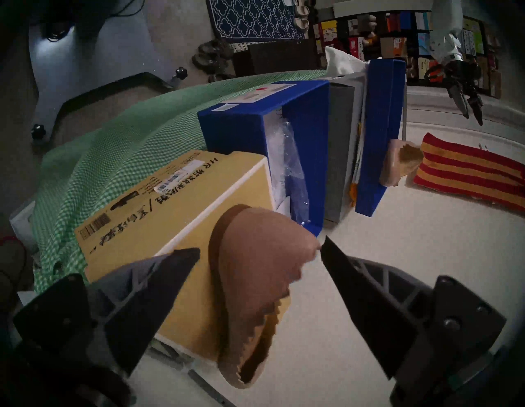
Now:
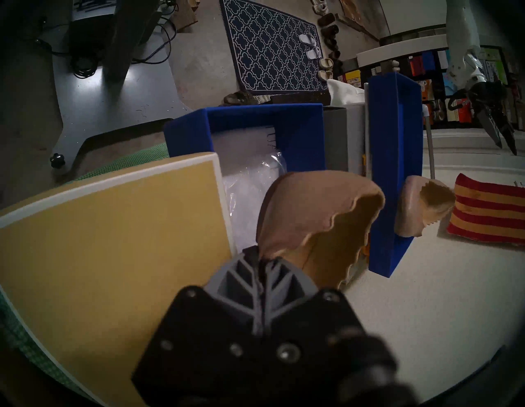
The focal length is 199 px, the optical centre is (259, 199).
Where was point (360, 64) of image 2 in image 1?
[336, 14]
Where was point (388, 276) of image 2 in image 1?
[370, 215]
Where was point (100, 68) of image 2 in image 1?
[73, 28]
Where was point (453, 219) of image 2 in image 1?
[419, 172]
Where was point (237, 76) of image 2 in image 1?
[212, 23]
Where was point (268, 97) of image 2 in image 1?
[245, 45]
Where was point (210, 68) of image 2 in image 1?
[184, 16]
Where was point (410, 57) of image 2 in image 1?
[387, 13]
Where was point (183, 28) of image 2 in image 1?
out of view
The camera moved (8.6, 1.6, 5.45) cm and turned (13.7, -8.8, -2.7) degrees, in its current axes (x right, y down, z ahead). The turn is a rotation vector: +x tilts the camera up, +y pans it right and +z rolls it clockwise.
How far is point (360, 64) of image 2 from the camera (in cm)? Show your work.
Match in image 1: (336, 14)
Lens distortion: too large to triangulate
Depth by eye ≈ 189.5 cm
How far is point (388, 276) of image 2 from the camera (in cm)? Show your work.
Match in image 1: (370, 215)
Lens distortion: too large to triangulate
Depth by eye ≈ 29.6 cm
